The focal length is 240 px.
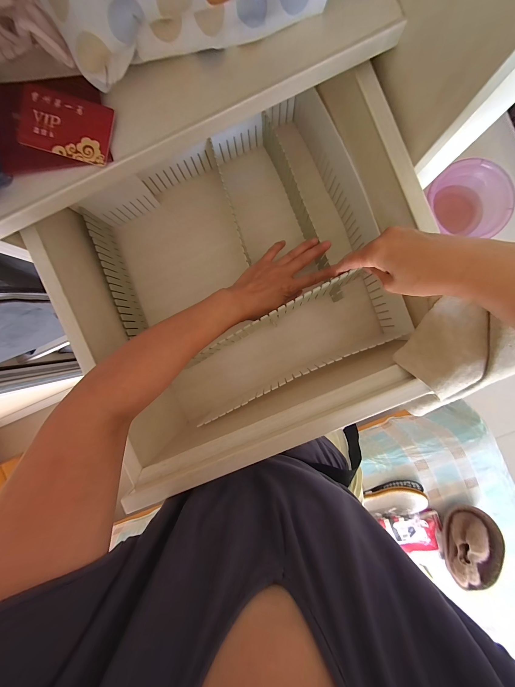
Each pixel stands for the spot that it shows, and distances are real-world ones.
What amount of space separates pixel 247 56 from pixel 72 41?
153 millimetres

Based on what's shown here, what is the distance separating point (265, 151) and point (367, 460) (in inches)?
33.77

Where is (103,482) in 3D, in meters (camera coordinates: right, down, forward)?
(-0.121, 0.109, 0.188)

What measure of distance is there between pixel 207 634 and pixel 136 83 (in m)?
0.455

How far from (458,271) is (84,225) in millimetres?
475

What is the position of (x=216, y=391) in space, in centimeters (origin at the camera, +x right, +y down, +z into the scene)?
(-7.8, 9.1, 45.2)

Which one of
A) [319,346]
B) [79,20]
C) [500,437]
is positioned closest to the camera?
[79,20]

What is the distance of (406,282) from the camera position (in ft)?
0.754

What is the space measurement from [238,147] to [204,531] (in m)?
0.549

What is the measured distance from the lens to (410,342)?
28.0 centimetres

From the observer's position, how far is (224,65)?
239mm

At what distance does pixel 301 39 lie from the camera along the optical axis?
0.238 metres

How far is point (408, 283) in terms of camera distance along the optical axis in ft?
0.752

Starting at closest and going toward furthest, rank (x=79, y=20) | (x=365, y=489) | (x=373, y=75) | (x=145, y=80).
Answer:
(x=79, y=20) < (x=145, y=80) < (x=373, y=75) < (x=365, y=489)

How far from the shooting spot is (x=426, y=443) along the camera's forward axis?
0.740 meters

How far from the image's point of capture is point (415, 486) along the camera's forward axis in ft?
2.388

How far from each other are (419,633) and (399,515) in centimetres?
71.8

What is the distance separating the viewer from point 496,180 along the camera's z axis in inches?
39.43

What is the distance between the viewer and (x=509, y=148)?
46.14 inches

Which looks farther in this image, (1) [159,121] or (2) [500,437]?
(2) [500,437]

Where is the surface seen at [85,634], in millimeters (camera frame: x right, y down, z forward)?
(-98, 165, 136)

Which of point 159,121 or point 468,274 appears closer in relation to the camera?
point 468,274

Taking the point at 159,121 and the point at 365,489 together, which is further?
the point at 365,489
